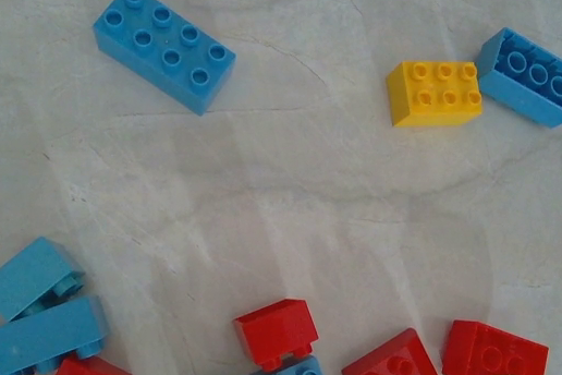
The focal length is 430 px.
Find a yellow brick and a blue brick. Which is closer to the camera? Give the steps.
Yellow brick: at (430, 94), depth ≈ 23.5 cm
Blue brick: at (139, 32), depth ≈ 20.2 cm
Comparison: 20.2 < 23.5
Answer: blue brick
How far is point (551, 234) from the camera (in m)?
0.27
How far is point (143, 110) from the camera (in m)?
0.22
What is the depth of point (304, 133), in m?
0.24
